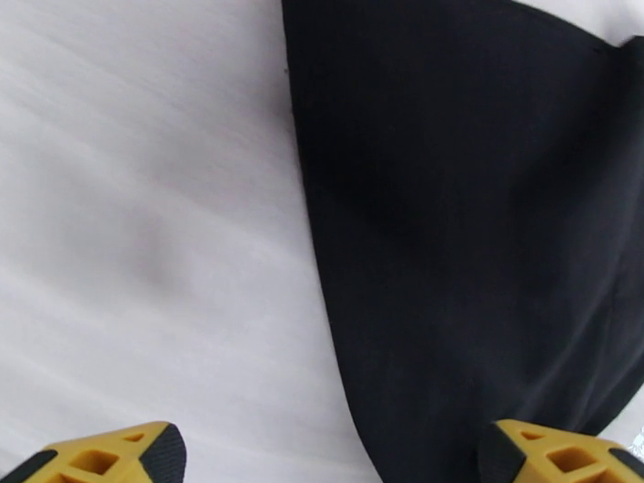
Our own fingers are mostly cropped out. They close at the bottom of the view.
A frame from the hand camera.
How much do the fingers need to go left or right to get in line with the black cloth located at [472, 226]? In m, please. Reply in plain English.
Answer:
Looks like 0.064 m to the right.
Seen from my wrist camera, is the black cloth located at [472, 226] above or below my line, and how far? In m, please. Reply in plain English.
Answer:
Estimate: 0.028 m up.
